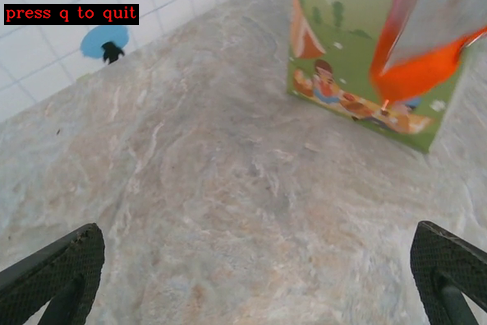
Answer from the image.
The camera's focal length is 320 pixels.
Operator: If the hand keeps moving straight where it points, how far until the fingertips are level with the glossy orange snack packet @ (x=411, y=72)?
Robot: About 23.1 cm, forward only.
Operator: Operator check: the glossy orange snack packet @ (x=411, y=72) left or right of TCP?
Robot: Looks like right.
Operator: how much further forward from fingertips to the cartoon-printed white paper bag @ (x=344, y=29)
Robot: 26.5 cm.
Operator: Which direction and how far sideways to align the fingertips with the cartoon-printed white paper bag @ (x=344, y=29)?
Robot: For the cartoon-printed white paper bag @ (x=344, y=29): 9.0 cm to the right.
